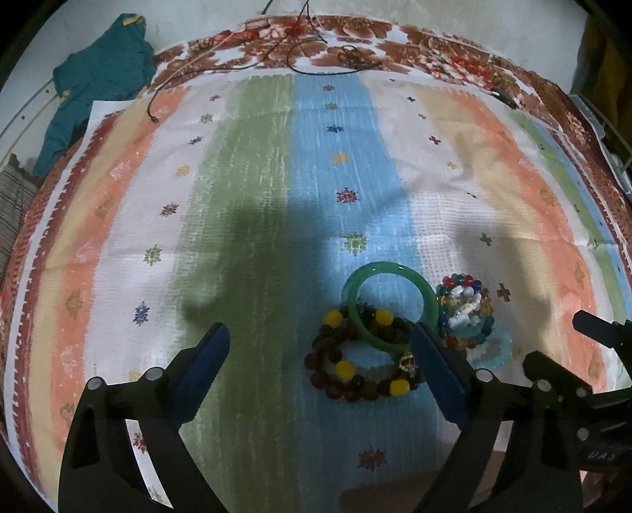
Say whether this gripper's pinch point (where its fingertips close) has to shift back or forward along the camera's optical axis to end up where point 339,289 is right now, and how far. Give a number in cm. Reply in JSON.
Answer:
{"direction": "forward", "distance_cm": 5.8}

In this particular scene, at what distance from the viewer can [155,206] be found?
0.222 m

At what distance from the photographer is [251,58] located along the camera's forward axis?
0.408 metres

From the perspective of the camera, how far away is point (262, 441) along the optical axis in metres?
0.133

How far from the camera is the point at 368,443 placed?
0.452 ft

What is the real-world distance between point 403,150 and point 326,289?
20.0 centimetres

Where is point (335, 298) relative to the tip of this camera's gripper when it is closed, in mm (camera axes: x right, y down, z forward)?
(12, -5, 55)

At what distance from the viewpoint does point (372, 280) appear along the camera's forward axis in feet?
0.633

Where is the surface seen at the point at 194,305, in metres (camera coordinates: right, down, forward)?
(-0.102, 0.037, 0.176)

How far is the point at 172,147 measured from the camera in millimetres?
268

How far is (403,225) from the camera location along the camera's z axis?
0.701 ft

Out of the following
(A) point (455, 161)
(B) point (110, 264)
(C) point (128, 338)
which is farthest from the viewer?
(A) point (455, 161)

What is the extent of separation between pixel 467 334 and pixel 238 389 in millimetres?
179

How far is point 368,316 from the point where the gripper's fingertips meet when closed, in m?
0.060

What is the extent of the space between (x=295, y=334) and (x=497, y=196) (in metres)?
0.279

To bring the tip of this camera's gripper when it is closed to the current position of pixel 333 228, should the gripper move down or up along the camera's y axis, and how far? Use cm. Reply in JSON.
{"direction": "up", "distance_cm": 6.3}

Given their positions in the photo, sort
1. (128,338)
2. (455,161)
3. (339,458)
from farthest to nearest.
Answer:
1. (455,161)
2. (128,338)
3. (339,458)

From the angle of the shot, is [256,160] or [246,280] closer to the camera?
[246,280]

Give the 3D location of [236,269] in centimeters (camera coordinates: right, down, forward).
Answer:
(-6.9, 0.7, 19.3)

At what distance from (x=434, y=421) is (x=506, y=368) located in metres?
0.084

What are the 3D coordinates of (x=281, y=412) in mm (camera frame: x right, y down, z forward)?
(-27, 107, 145)

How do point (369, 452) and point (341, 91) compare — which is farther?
point (341, 91)

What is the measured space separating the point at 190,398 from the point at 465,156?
369 millimetres

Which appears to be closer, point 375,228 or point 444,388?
point 444,388

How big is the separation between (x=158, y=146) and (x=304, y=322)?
329 mm

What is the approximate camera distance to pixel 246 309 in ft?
0.584

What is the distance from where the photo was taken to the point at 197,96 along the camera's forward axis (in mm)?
333
